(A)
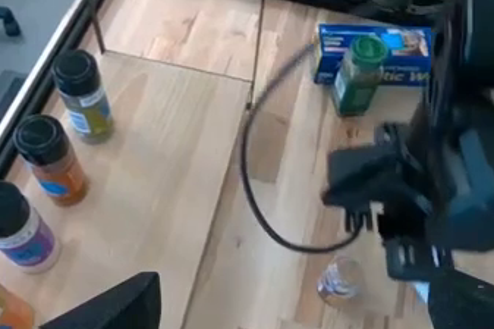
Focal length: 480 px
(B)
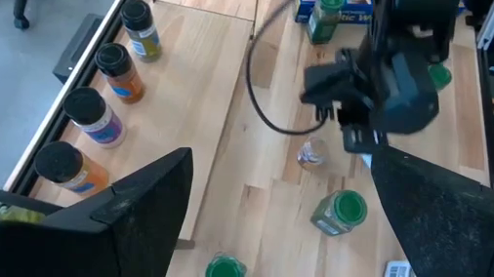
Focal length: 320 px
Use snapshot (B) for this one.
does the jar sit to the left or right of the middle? left
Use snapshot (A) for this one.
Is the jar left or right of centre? left
